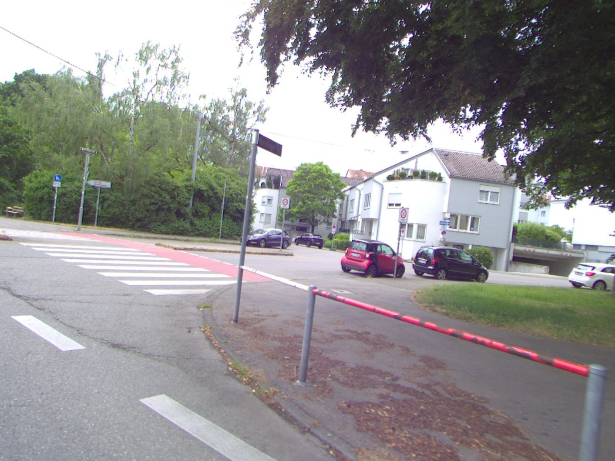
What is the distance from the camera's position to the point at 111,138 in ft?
101

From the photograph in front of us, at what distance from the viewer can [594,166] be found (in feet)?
46.9

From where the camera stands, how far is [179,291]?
918 centimetres

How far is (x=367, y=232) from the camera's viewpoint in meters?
48.5

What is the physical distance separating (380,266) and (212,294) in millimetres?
10623

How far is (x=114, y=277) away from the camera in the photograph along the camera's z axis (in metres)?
9.71

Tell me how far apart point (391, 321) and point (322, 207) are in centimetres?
5046

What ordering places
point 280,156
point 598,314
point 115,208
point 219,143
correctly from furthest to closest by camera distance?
1. point 219,143
2. point 115,208
3. point 598,314
4. point 280,156

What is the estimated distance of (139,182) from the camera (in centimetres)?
2882

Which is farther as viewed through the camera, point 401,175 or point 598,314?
point 401,175

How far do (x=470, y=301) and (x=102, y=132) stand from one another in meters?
27.5

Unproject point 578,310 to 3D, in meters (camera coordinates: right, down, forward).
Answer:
(7.10, 2.03, 11.55)

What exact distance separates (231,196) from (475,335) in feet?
97.7

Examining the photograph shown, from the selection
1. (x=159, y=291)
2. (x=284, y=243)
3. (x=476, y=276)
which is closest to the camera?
(x=159, y=291)

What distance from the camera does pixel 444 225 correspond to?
3462 centimetres

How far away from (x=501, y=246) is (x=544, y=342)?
33.9m

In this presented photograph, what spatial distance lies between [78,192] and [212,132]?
17.0m

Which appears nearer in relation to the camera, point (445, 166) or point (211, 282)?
point (211, 282)

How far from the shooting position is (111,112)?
2936 centimetres

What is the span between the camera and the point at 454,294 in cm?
1343

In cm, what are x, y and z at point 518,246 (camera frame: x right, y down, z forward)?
(1869, 139, 3895)

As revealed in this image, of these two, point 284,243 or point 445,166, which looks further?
point 445,166

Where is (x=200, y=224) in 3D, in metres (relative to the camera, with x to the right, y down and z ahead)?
(-8.17, -0.47, 32.50)
